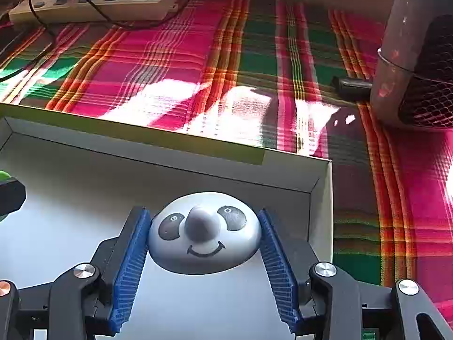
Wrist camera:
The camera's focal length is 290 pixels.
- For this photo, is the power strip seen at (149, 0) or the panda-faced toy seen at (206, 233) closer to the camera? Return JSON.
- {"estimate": "panda-faced toy"}
